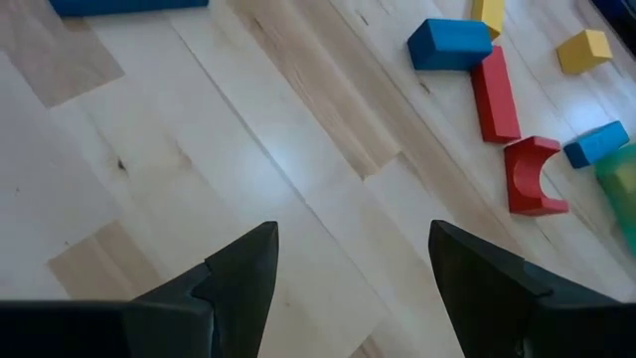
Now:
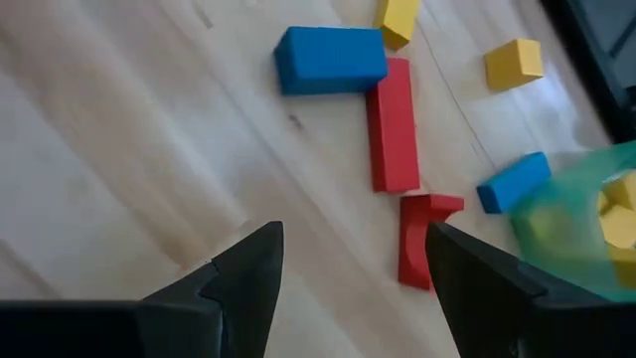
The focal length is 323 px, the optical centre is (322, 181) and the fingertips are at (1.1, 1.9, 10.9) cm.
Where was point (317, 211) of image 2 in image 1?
[445, 151]
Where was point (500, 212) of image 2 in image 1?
[589, 164]
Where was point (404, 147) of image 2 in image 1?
[506, 107]
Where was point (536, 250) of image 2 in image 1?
[624, 201]
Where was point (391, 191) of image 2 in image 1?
[497, 141]
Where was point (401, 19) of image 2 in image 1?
[494, 17]
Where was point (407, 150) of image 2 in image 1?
[508, 109]
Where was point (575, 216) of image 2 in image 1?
out of view
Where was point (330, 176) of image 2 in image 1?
[451, 128]
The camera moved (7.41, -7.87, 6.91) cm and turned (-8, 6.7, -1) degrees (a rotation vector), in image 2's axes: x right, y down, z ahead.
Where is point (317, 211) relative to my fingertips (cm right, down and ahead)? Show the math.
Same point in image 1: (445, 151)
Lens distortion: small
Corrected for the turn = (445, 151) rotated by (8, -6.7, 1) degrees = (406, 108)
Parallax in y = 108 - 211 = -103 px
Pixels from centre = 108 - 181 = -73 px
Depth = (focal length * move down - pixels from centre * move ahead) / parallax = (323 * (-7.87) - (-73) * 6.91) / (-103) = (-2542.01 - (-504.43)) / (-103) = -2037.58 / (-103) = 19.8 cm
Right of the camera = (x - centre x) * depth / focal length = (317 - 322) * 19.8 / 323 = -0.3 cm
Down from the camera = (y - centre y) * depth / focal length = (211 - 181) * 19.8 / 323 = 1.8 cm
Offset = (right, down, depth) - fingertips = (-0.3, 1.8, 19.8) - (1.1, 1.9, 10.9) = (-1.4, -0.1, 8.9) cm
Would closing now pinch that exact spot? no
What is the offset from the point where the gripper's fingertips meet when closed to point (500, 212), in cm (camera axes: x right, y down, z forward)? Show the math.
Same point in image 1: (589, 164)
Lens distortion: small
Corrected for the turn = (589, 164) rotated by (8, -6.7, 1) degrees = (535, 126)
Parallax in y = 126 - 212 = -86 px
Pixels from centre = 126 - 181 = -55 px
Depth = (focal length * move down - pixels from centre * move ahead) / parallax = (323 * (-7.87) - (-55) * 6.91) / (-86) = (-2542.01 - (-380.05)) / (-86) = -2161.96 / (-86) = 25.1 cm
Right of the camera = (x - centre x) * depth / focal length = (500 - 322) * 25.1 / 323 = 13.8 cm
Down from the camera = (y - centre y) * depth / focal length = (212 - 181) * 25.1 / 323 = 2.4 cm
Offset = (right, down, depth) - fingertips = (13.8, 2.4, 25.1) - (1.1, 1.9, 10.9) = (12.7, 0.5, 14.2) cm
Would closing now pinch that exact spot? no
